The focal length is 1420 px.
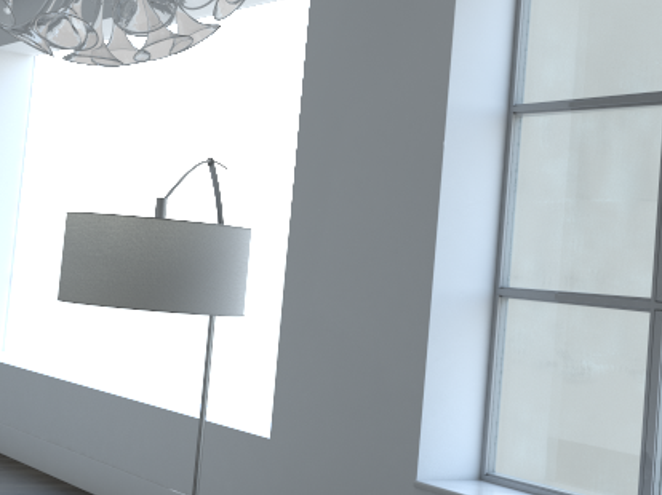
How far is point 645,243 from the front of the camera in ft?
50.4

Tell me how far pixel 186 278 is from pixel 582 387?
39.6ft

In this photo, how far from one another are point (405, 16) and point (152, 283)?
3307 mm

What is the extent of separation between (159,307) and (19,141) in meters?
8.05

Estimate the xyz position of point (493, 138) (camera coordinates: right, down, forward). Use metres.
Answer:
(0.68, -0.46, 5.96)

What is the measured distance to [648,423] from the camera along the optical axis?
5192 millimetres

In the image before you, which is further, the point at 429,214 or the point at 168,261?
the point at 429,214

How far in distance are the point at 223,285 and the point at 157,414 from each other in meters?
4.73

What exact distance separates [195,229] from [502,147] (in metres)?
3.08

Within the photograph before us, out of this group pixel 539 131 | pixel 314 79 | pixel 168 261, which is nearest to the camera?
pixel 168 261

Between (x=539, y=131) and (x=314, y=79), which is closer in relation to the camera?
(x=314, y=79)

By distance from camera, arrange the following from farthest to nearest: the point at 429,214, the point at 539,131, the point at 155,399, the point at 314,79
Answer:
the point at 539,131 > the point at 155,399 > the point at 314,79 > the point at 429,214

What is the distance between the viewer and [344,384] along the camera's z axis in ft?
20.6

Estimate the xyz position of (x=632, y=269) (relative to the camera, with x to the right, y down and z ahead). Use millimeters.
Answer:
(3244, 225, 15363)

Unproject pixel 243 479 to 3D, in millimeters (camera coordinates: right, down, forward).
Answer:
(-422, 1119, 6933)

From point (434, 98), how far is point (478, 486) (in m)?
1.59

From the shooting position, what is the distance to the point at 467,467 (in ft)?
19.5

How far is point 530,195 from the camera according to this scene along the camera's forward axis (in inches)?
566

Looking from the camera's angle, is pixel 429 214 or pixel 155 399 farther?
pixel 155 399

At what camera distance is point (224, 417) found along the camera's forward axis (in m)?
7.52

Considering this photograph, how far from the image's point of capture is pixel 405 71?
6089mm

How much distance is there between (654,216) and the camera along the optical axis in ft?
50.7

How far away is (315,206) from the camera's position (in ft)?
21.6
